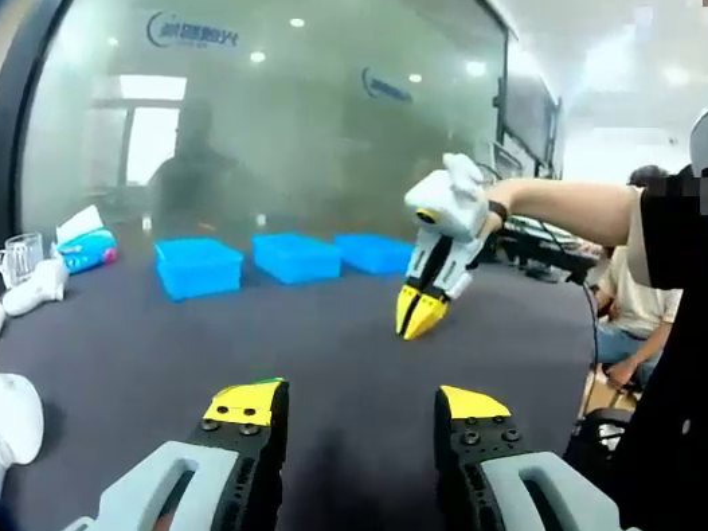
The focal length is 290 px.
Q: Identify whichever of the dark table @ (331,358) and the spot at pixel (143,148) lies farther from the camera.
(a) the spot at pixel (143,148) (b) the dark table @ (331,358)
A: a
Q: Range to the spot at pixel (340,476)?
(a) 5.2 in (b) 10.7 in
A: a
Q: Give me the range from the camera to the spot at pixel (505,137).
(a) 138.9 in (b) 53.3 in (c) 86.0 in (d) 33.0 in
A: d
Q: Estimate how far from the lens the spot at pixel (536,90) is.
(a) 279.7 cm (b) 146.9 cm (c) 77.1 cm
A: c
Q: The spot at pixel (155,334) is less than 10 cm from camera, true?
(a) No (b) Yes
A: a
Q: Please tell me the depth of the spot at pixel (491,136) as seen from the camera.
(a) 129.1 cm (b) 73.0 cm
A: a
